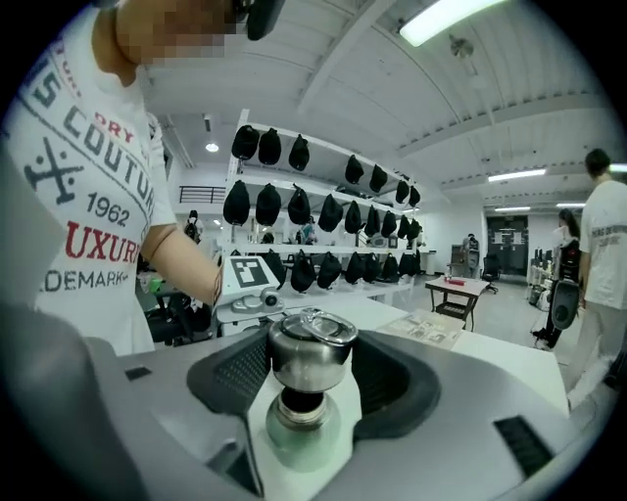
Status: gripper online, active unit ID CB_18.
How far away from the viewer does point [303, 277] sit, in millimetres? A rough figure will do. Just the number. 914
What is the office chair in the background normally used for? Sitting on.
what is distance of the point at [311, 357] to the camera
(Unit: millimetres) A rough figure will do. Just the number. 81
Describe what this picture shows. A gripper's view shows a shiny metal object between its black pads, with a person in a white printed T-shirt beside it and racks of black covered items in a large white room.
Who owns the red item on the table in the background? The photo can't show who owns it.
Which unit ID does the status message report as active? The active unit ID is CB_18.
